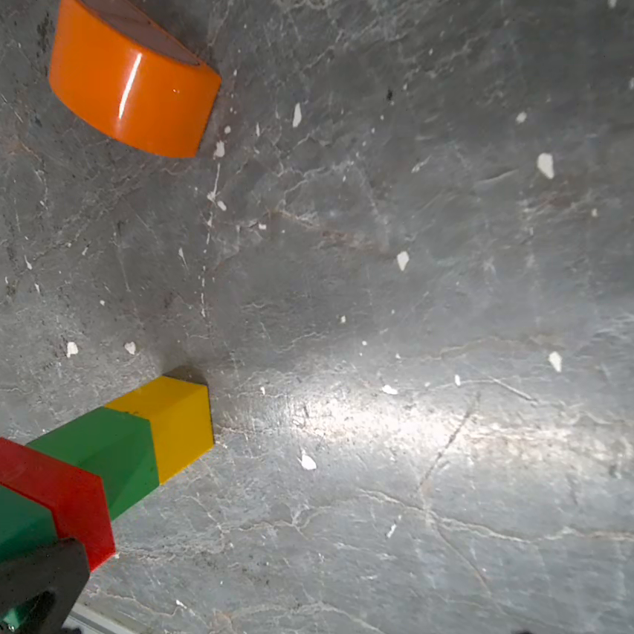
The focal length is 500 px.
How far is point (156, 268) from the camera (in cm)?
24.0
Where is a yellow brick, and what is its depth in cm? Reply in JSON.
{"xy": [169, 400], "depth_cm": 23.4}
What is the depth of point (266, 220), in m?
0.20
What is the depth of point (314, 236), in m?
0.19
